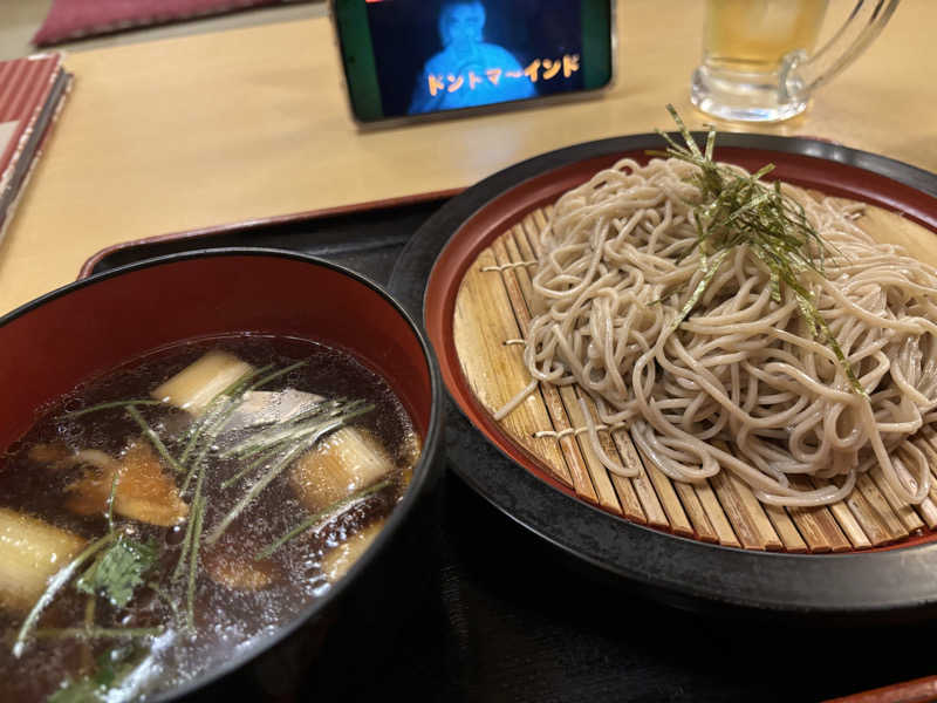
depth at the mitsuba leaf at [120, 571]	28 cm
